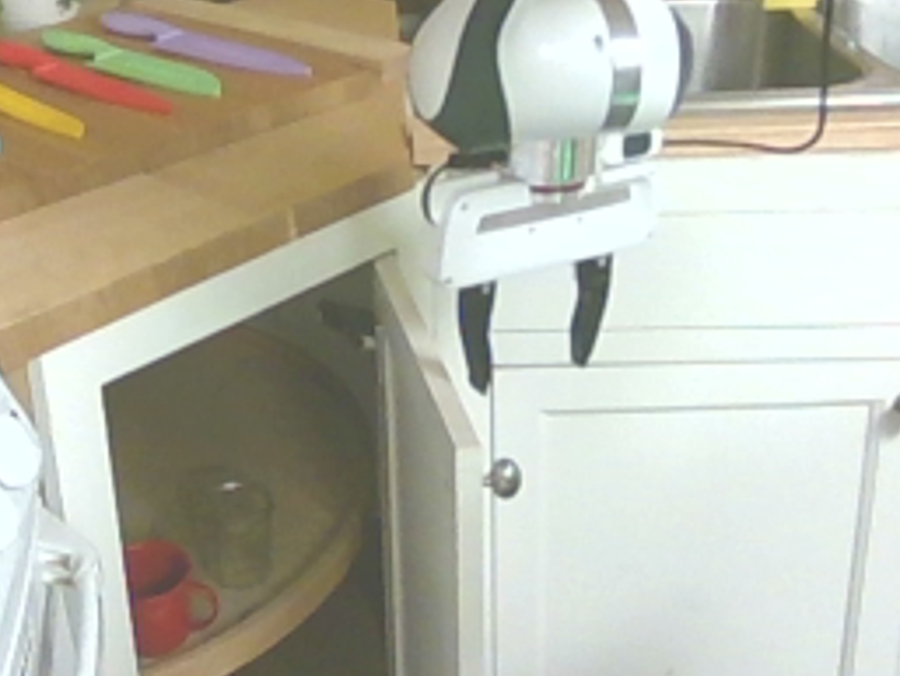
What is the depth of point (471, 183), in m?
0.979
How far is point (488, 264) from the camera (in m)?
1.006
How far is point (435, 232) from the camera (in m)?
0.987
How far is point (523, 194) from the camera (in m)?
1.000
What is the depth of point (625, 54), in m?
0.858
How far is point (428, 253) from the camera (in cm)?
99.7
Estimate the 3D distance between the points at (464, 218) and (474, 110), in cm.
15.2
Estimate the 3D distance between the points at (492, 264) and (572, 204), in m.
0.079
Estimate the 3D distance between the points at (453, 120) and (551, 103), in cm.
6.1
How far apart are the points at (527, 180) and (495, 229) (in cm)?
4.2
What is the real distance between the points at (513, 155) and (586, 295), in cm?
15.2
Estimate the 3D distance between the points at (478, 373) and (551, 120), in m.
0.267
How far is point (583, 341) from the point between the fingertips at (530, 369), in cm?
4.7
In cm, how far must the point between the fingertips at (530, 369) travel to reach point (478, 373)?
4.9
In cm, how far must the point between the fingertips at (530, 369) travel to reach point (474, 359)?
5.4
